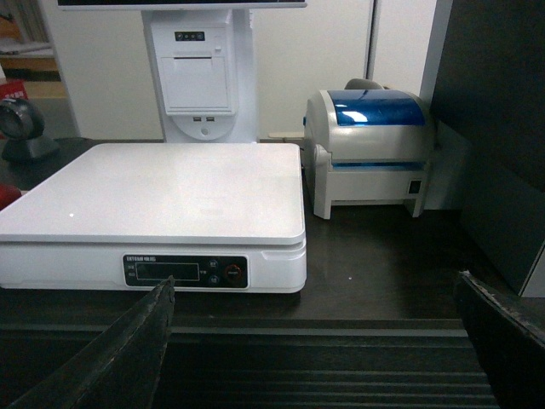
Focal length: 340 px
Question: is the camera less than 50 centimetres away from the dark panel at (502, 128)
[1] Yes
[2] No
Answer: 1

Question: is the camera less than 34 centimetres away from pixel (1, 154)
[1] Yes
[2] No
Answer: 2

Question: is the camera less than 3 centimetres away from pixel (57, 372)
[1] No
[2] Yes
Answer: 1

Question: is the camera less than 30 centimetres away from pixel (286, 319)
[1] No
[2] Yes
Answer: 1

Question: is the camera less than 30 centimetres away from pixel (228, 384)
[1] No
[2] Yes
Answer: 1

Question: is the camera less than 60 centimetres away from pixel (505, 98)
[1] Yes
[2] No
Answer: 1

